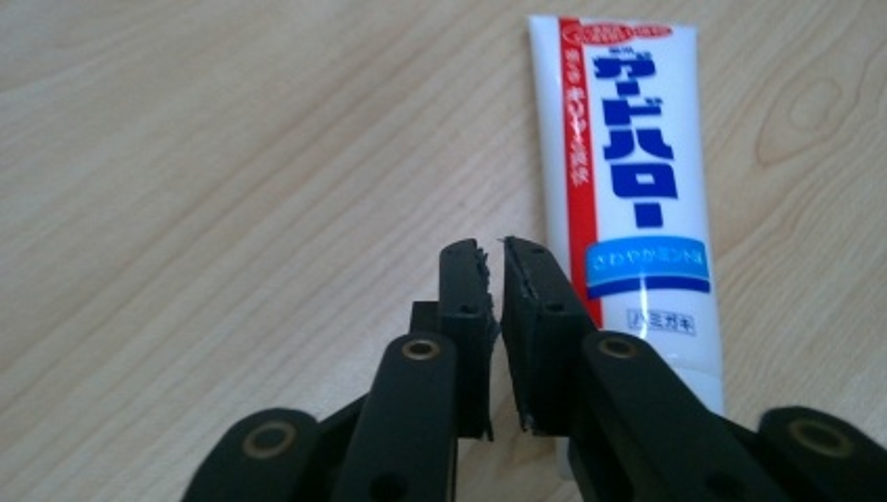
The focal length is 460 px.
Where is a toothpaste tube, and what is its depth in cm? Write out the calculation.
Pixel: (630, 245)
Endpoints: (548, 221), (704, 209)
Size in pixels = √((704 - 548)² + (221 - 209)²) = 156 px
Physical size ≈ 4.1 cm
Distance = focal length × physical size / size in pixels = 460 × 4.1 / 156 = 12.1 cm
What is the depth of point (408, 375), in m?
0.065
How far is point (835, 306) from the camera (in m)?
0.135
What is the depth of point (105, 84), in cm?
17.6
